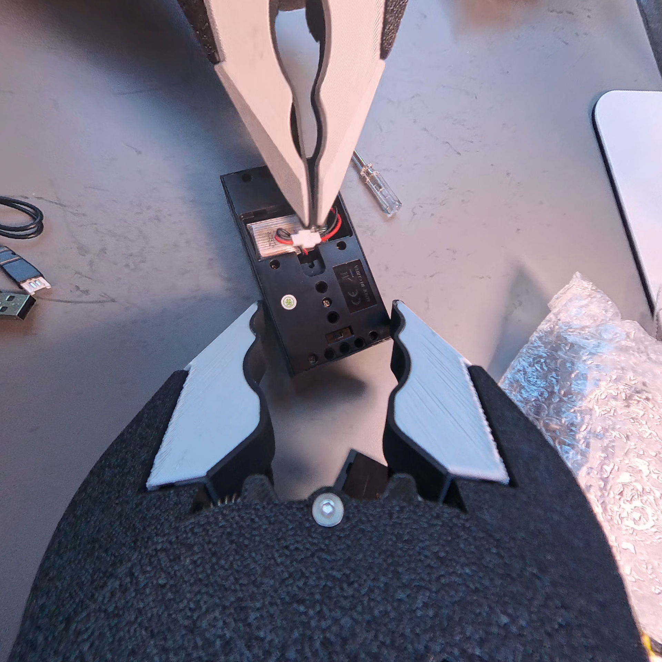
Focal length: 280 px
**Question:** How far off is the spot at 575,96 from the spot at 113,90? [cm]
**Answer:** 32.9 centimetres

**Question:** Between the spot at 568,404 and the spot at 30,5, what's the distance? [cm]
**Answer:** 36.3 centimetres

**Question:** How far away does the spot at 637,410 sit from the point where this was shot? [cm]
**Answer:** 14.0 centimetres

**Question:** Estimate the camera's range to the spot at 568,404. [cm]
**Answer:** 14.5 centimetres

